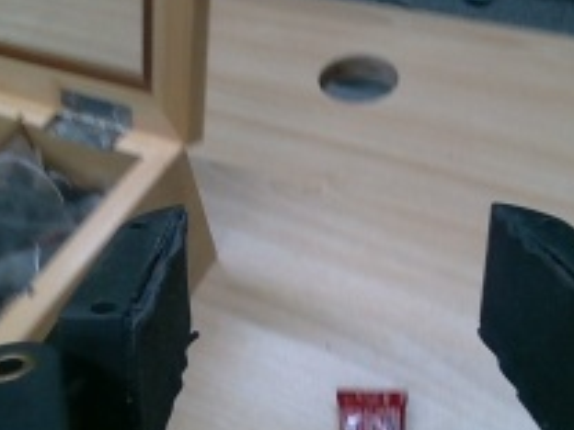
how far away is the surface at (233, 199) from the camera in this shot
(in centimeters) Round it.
32

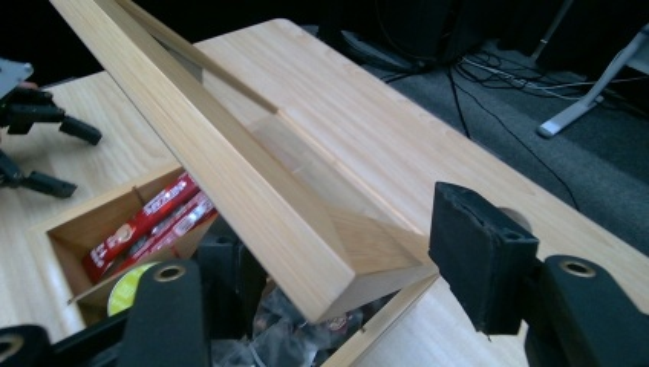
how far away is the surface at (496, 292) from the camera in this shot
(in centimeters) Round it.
7

